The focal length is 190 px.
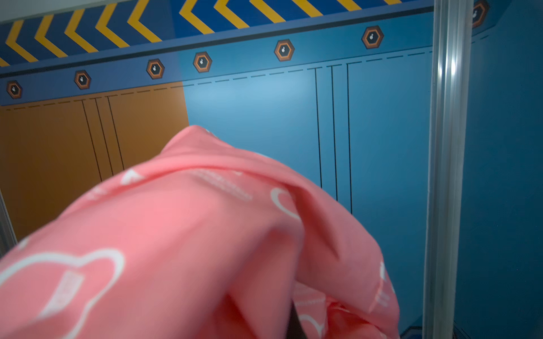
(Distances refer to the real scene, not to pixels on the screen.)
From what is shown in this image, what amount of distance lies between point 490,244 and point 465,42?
365 mm

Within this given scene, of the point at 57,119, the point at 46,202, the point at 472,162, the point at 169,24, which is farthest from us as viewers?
the point at 46,202

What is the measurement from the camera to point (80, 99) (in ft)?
1.645

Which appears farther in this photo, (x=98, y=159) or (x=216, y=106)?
(x=98, y=159)

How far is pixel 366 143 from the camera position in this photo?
17.95 inches

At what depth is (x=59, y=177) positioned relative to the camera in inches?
21.45

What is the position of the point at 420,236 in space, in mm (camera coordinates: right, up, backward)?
(394, -174, -482)

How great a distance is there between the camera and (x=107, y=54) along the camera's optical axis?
1.561 feet

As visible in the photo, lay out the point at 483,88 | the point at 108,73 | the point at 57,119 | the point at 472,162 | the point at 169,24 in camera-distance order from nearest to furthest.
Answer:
the point at 483,88, the point at 472,162, the point at 169,24, the point at 108,73, the point at 57,119

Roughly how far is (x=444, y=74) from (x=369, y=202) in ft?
0.978

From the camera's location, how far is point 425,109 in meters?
0.432

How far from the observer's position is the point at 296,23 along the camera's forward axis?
428mm

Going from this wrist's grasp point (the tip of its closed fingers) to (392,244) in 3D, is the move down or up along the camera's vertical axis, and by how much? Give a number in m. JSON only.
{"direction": "down", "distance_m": 0.146}

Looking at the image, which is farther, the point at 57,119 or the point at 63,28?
the point at 57,119

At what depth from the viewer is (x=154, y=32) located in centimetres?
45.8

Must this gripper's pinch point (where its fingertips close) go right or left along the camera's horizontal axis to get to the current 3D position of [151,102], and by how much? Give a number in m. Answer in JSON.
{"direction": "left", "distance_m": 0.290}

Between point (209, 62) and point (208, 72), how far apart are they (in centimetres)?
2.2

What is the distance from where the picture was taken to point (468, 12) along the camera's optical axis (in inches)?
14.11

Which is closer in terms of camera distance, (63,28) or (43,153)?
(63,28)

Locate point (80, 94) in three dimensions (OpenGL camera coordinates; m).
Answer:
(-0.485, 0.170, -0.499)

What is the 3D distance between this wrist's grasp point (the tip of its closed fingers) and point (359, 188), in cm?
44.9

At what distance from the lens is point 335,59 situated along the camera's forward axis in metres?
0.434

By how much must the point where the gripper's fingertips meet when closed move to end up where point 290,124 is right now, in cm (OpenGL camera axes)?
(6.1, 14.0, -37.1)

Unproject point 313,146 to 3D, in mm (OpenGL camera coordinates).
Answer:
(118, 41, -469)

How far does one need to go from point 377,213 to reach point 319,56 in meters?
0.386

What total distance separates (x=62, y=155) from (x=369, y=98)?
2.706 ft

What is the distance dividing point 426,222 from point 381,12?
18.52 inches
